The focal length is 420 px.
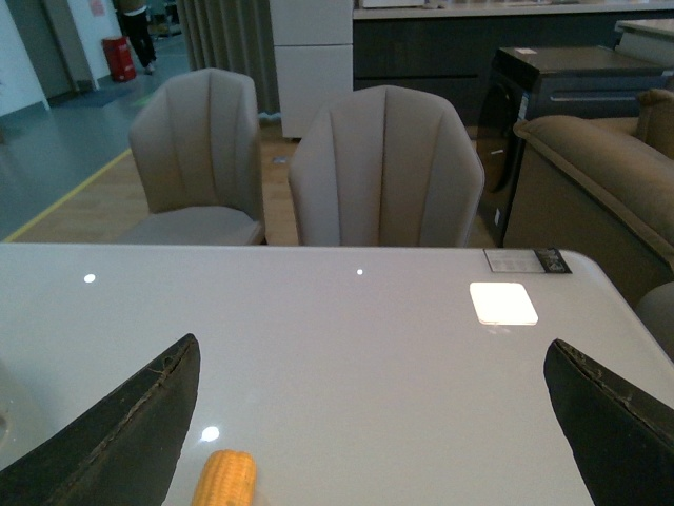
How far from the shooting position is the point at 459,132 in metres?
0.97

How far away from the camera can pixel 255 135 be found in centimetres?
131.9

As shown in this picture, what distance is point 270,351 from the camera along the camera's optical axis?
23.57 inches

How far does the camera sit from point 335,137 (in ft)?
3.32

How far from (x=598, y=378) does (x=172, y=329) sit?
647 mm

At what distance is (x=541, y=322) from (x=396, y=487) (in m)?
0.36

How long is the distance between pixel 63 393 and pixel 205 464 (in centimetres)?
25.7

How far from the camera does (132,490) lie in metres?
0.07

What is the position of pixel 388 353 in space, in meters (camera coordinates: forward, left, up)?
(0.590, -0.071, -0.134)

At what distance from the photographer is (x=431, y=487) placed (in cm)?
42.4

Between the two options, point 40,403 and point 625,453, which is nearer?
point 625,453

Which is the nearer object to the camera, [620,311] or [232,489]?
[232,489]

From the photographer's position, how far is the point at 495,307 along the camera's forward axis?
2.194 ft

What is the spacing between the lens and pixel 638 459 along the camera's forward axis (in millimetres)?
73

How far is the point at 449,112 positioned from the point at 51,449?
1.04 metres

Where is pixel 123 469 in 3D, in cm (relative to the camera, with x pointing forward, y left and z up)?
(7.0, 3.6, -3.6)

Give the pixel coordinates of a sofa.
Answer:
[590, 190]

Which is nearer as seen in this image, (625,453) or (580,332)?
(625,453)
